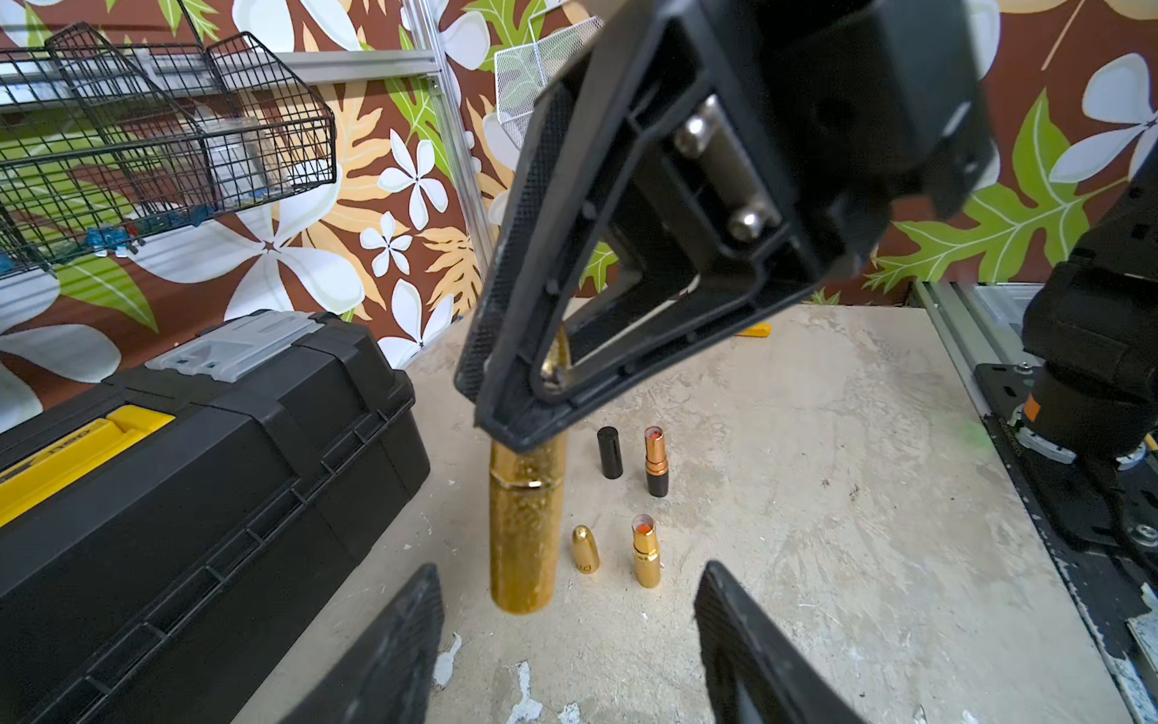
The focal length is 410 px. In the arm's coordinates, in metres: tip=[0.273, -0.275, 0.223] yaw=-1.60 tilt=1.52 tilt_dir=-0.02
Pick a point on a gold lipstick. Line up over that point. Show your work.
Gold lipstick: pixel (525, 539)
Where the gripper would land: below the image
Error right in the image ≈ -0.011 m
Error up in the image ≈ 0.007 m
Image right, in the arm's axes = (cos(yaw), sin(yaw)) = (cos(-1.60), sin(-1.60)) = (-0.029, -1.000)
Image up, in the arm's axes = (-sin(yaw), cos(yaw)) = (1.000, -0.029)
Move = error right × image right + error up × image up = -0.011 × (-0.029, -1.000) + 0.007 × (1.000, -0.029) = (0.007, 0.011) m
New position = tip + move = (0.273, -0.275) + (0.007, 0.011) = (0.280, -0.264) m
Length of the move = √(0.007² + 0.011²) = 0.013 m
Lined up before the move (within 0.02 m)? 0.013 < 0.02, so yes
